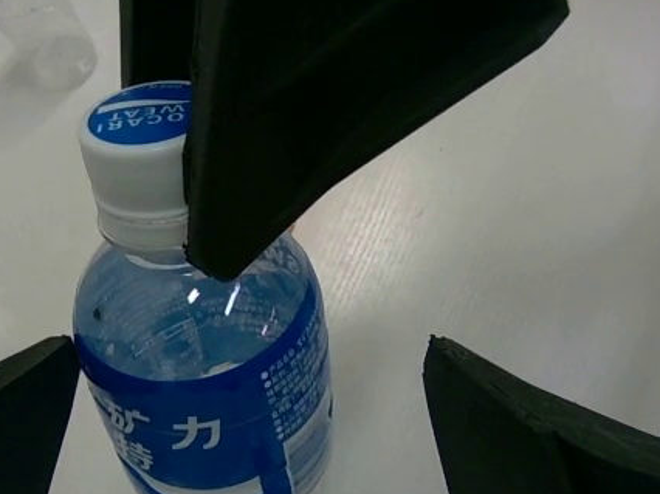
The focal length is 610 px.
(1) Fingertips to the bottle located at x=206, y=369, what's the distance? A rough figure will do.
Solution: 2cm
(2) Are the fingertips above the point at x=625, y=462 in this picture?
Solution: yes
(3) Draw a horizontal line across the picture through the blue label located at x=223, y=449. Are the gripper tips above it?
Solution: yes
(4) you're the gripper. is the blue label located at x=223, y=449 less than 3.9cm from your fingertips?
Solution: yes
